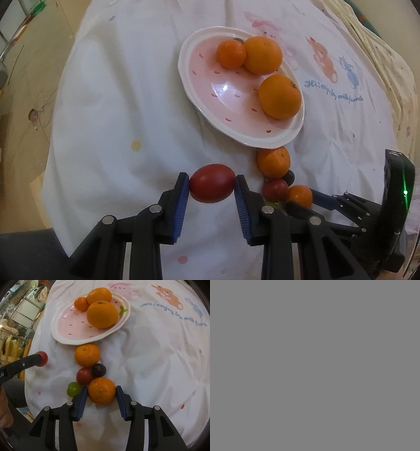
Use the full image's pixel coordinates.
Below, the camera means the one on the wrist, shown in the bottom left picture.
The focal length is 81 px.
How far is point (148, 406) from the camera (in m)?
0.10
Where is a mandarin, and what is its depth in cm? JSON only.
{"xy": [101, 391], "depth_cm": 10.4}
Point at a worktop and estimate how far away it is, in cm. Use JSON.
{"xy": [151, 365], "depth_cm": 11.1}
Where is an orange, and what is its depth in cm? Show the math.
Position in the image: (87, 355)
Edge pixels: (83, 344), (91, 366)
Span in the image = sqrt((91 - 83)^2 + (366 - 344)^2) = 23 px
Physical span ≈ 3.8 cm
Depth = focal length * physical span / span in the image = 81 * 3.8 / 23 = 13.4 cm
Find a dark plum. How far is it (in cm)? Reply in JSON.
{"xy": [98, 370], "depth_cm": 12.8}
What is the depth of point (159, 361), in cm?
10.8
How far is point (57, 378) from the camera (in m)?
0.15
